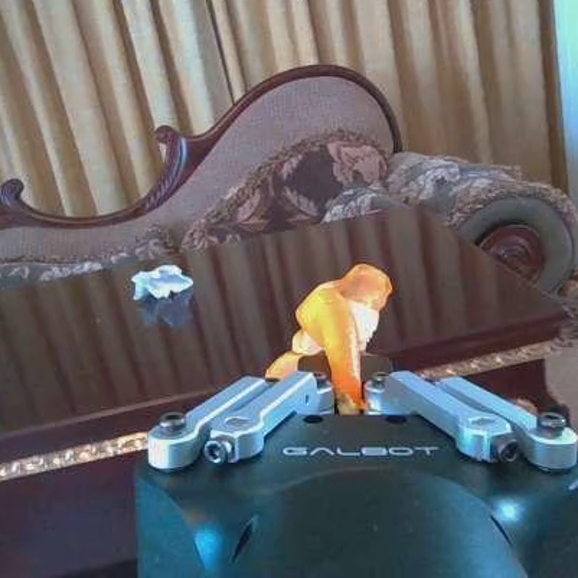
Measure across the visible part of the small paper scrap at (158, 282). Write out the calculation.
Physical span ≈ 6.1 cm
Edges: (134, 290), (183, 275)
Span in the image = √((183 − 134)² + (290 − 275)²) = 51 px
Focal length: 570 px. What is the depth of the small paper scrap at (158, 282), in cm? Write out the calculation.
Depth = focal length × physical span / span in the image = 570 × 6.1 / 51 = 68.2 cm
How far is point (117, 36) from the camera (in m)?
2.35
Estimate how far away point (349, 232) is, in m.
0.79
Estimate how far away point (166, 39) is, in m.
2.36
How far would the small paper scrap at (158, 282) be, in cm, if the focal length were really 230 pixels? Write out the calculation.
Depth = focal length × physical span / span in the image = 230 × 6.1 / 51 = 27.5 cm
